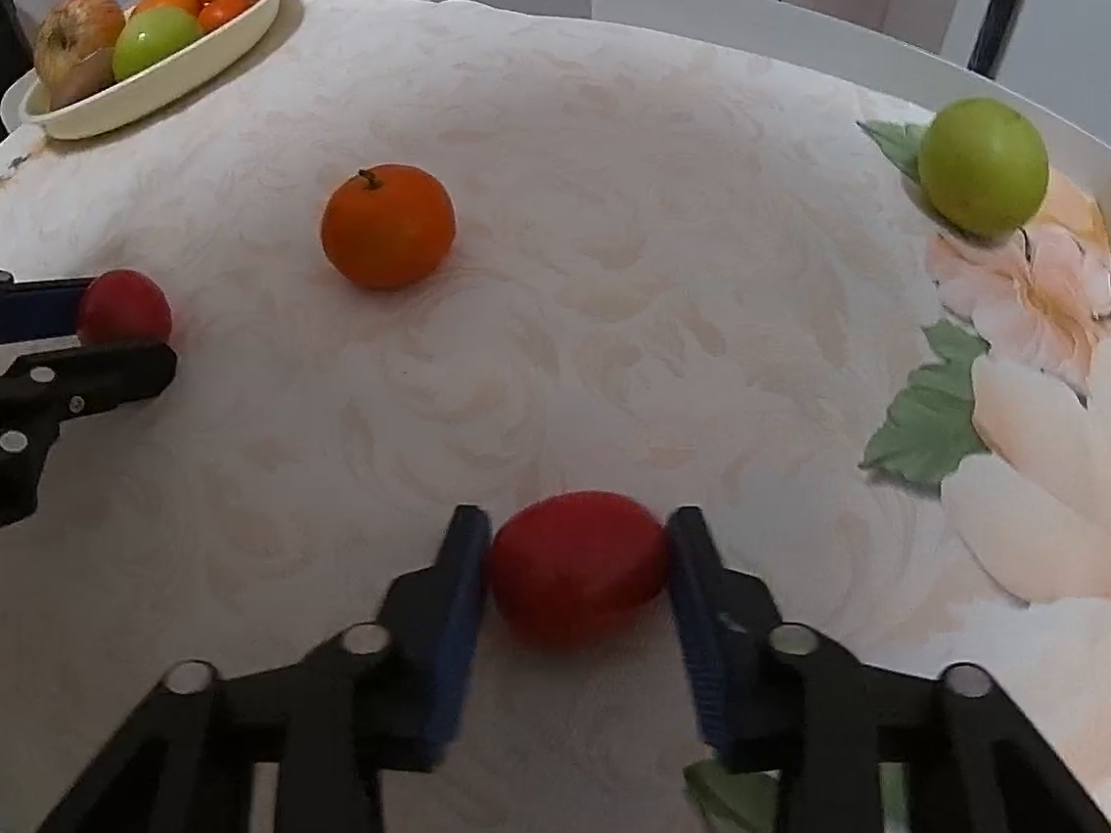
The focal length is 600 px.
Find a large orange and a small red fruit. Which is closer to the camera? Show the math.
Large orange: at (388, 226), depth ≈ 14.8 cm
Small red fruit: at (573, 565), depth ≈ 10.1 cm
Depths: 10.1 < 14.8
Answer: small red fruit
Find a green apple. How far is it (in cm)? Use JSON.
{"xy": [981, 155], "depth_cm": 15.7}
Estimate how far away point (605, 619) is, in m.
0.100
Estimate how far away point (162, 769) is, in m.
0.050
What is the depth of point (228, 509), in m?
0.126
